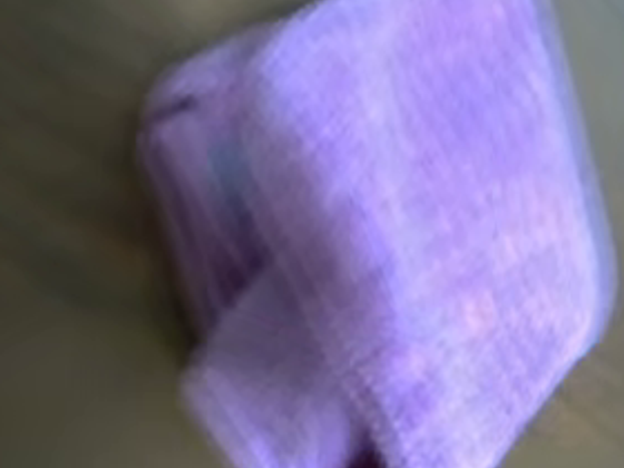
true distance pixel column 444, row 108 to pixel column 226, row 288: 8 cm.
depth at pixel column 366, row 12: 19 cm.
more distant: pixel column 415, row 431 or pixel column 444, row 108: Pixel column 444, row 108.
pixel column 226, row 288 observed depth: 17 cm.
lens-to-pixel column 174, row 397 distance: 18 cm.
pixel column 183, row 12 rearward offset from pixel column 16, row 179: 4 cm.
